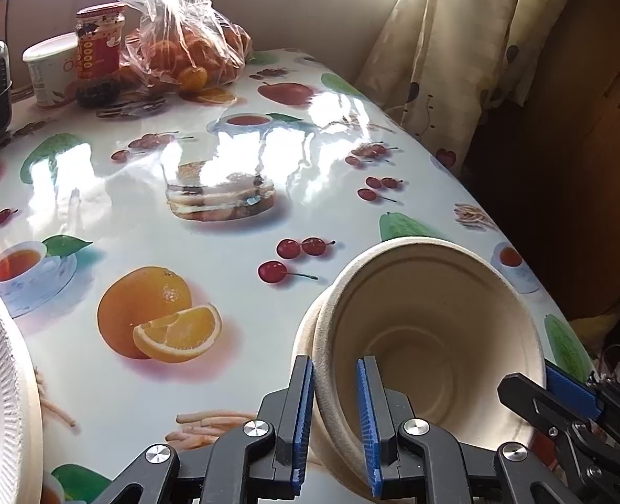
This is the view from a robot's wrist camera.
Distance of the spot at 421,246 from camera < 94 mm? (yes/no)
no

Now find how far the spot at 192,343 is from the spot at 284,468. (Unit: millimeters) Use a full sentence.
The estimated distance from the spot at 192,343 to the spot at 284,468 is 127 mm.

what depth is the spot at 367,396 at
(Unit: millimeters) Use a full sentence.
The distance between the lens and the spot at 367,396 is 90 mm.

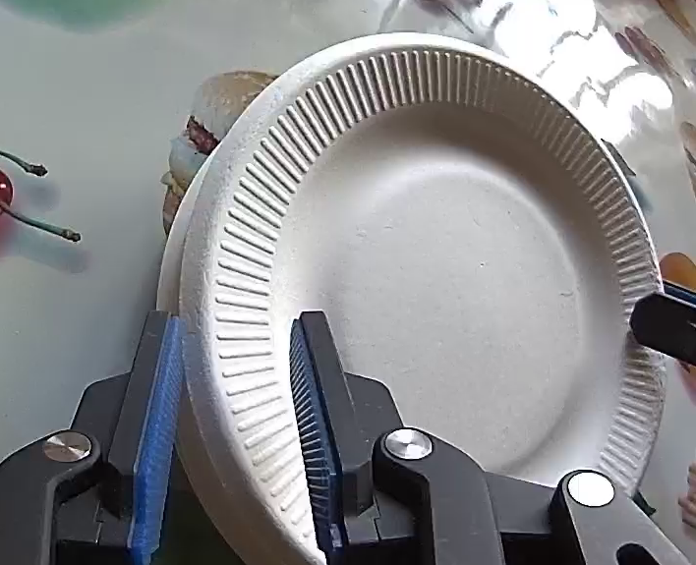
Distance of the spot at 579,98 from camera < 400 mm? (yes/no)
yes

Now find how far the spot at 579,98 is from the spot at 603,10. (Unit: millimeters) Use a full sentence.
The estimated distance from the spot at 579,98 to the spot at 603,10 is 116 mm.

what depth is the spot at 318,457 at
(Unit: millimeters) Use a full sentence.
The distance between the lens and the spot at 318,457 is 87 mm.

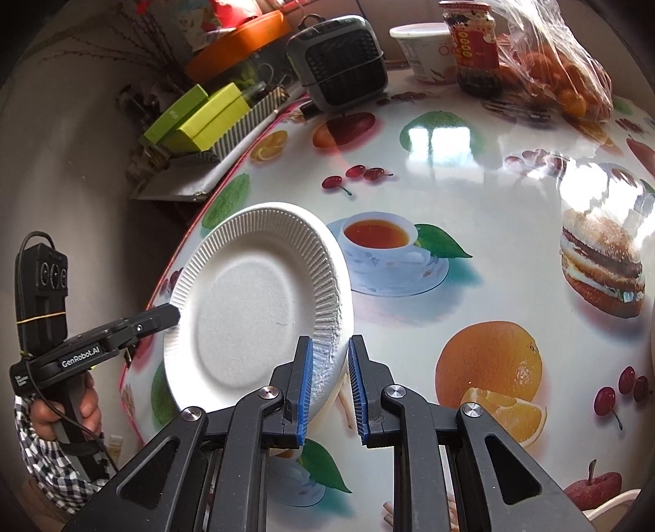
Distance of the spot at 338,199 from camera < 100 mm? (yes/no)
no

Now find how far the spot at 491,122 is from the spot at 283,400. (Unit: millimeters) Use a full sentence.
The estimated distance from the spot at 491,122 to the spot at 283,400 is 298 mm.

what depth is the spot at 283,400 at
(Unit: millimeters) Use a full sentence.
The distance between the lens and the spot at 283,400 is 76 mm.

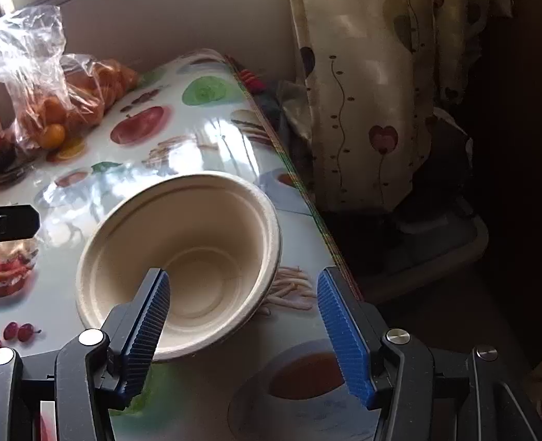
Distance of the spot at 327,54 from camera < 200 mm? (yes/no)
no

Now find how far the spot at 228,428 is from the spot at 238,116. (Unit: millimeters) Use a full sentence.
The estimated distance from the spot at 228,428 to the spot at 238,116 is 310 mm.

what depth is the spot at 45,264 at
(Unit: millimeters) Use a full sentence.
The distance between the lens and the spot at 45,264 is 244 mm.

